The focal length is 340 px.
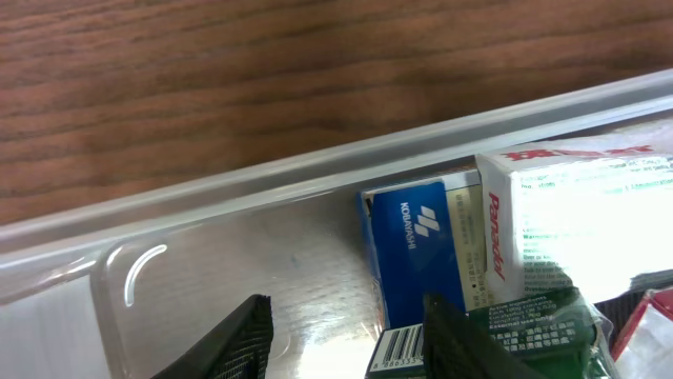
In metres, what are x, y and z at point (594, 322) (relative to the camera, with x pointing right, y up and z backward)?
(0.064, -0.033, -0.085)

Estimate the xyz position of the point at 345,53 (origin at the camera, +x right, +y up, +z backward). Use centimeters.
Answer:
(0.3, 6.2, -15.4)

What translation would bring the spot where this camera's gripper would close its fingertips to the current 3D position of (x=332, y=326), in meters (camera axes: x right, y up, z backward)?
(-0.002, -0.029, -0.061)

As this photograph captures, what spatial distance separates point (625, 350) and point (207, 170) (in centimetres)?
16.1

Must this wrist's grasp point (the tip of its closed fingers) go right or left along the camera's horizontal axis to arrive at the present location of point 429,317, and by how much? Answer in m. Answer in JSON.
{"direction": "right", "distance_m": 0.024}

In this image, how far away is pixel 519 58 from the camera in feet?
0.517

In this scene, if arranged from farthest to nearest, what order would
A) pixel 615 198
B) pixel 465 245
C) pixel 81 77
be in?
pixel 81 77, pixel 465 245, pixel 615 198

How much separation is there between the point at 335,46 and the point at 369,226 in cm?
8.5

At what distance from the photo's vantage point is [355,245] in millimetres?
155

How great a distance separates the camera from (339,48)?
154 mm

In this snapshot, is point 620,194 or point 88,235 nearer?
point 620,194

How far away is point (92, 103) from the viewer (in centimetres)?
15.0

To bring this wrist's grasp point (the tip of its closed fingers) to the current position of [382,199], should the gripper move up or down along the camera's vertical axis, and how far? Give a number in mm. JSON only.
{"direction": "up", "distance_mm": 31}

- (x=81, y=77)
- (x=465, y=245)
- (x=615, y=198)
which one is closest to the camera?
(x=615, y=198)

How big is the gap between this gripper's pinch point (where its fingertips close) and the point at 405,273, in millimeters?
35

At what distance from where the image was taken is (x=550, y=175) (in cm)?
8.8

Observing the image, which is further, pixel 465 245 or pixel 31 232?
pixel 31 232

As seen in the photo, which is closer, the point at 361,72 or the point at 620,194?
the point at 620,194

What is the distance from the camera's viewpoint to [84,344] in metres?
0.152

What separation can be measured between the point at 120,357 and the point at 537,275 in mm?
173

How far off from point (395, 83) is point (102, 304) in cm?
16.6

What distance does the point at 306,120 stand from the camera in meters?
0.154

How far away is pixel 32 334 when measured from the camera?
0.494ft

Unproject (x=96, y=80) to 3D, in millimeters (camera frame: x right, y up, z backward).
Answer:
(-107, 49, -150)

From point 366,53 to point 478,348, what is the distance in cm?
13.0

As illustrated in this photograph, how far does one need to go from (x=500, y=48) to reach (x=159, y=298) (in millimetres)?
193

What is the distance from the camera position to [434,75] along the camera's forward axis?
156 millimetres
